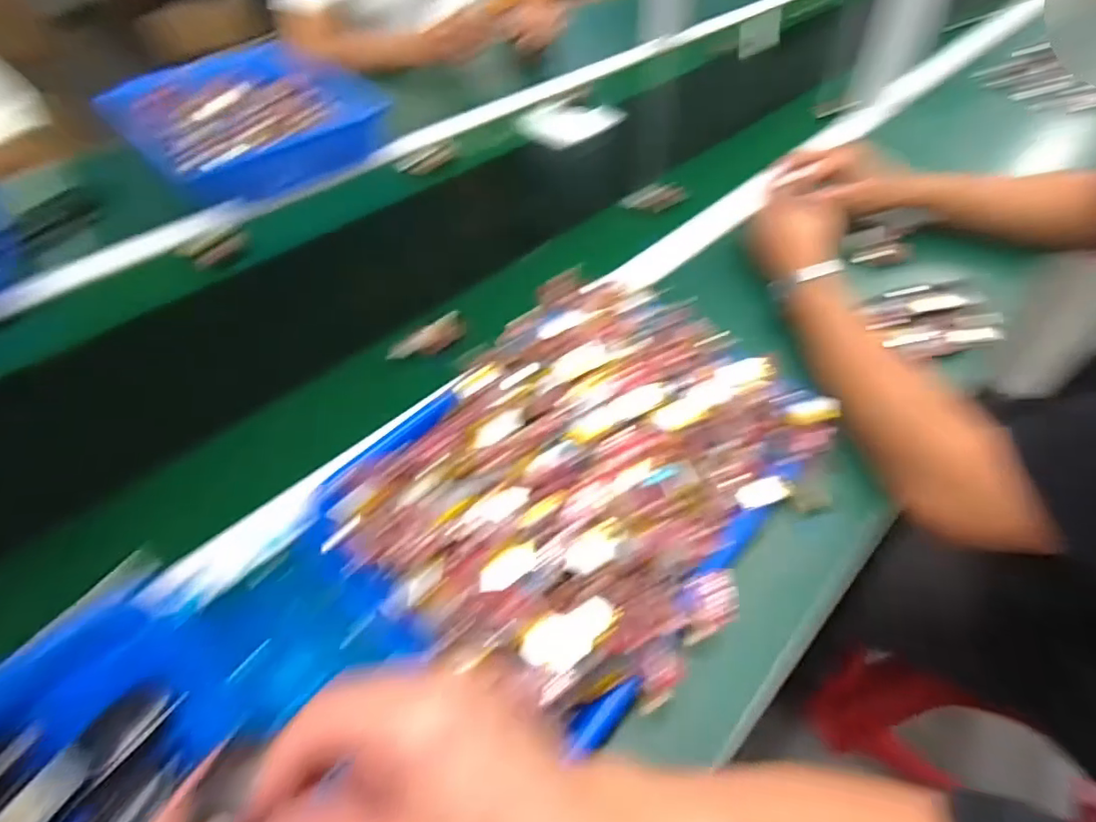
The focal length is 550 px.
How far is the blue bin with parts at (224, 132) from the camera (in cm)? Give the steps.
Endpoints: (143, 159), (377, 90)
Actual span ≈ 36.9 cm
Span in the image = sqrt((377 - 143)^2 + (159 - 90)^2) = 244 px
Depth = focal length * actual span / span in the image = 550 * 36.9 / 244 = 83.2 cm
